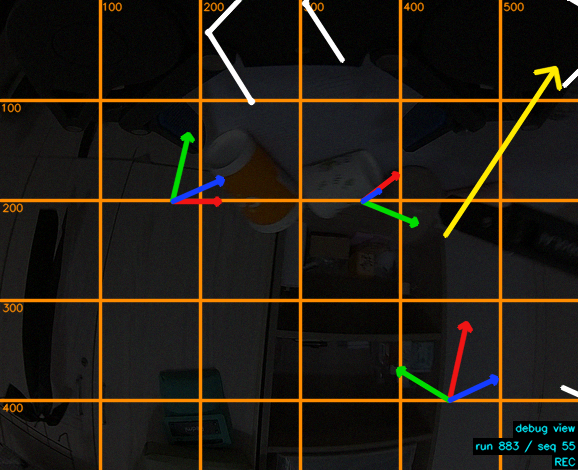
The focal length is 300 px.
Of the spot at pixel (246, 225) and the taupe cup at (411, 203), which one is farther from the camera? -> the spot at pixel (246, 225)
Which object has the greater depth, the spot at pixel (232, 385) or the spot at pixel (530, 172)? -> the spot at pixel (232, 385)
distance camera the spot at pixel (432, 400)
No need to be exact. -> 697 millimetres
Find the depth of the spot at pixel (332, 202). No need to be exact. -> 360 millimetres
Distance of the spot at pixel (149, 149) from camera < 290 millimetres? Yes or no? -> no
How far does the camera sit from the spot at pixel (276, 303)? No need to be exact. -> 704 millimetres
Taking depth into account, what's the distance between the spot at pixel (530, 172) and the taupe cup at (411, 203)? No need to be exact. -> 197 millimetres
